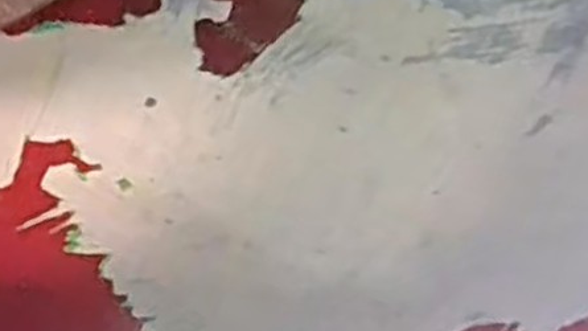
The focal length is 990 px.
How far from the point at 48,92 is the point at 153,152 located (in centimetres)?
8.8

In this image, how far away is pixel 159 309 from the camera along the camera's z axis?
72.0 cm

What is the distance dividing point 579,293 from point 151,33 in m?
0.56

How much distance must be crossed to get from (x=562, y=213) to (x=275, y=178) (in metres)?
0.28

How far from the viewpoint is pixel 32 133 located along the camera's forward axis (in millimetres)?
532

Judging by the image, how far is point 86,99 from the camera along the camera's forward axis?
1.726 ft

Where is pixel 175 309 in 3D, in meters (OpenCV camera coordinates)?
(-0.088, 0.105, 0.727)

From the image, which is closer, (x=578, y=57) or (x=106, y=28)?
(x=106, y=28)

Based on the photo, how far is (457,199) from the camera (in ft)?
2.40

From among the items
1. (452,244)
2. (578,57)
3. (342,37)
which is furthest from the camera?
(452,244)

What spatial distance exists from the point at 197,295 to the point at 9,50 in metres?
0.30

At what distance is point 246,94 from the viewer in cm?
56.4

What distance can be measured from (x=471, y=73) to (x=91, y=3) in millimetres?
258

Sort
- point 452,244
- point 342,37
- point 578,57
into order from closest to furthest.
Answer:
point 342,37 < point 578,57 < point 452,244

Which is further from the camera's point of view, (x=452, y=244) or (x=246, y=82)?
(x=452, y=244)

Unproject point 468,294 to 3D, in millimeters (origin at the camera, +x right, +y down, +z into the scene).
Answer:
(145, 107, 841)

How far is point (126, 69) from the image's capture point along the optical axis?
51.6 cm

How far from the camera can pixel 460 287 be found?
32.63 inches

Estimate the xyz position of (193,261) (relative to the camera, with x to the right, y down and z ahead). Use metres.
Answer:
(-0.070, 0.066, 0.684)

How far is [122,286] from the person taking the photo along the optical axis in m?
0.67

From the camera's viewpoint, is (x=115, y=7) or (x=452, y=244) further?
(x=452, y=244)

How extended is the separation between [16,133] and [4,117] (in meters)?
0.01

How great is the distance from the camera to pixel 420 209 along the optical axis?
2.382 ft
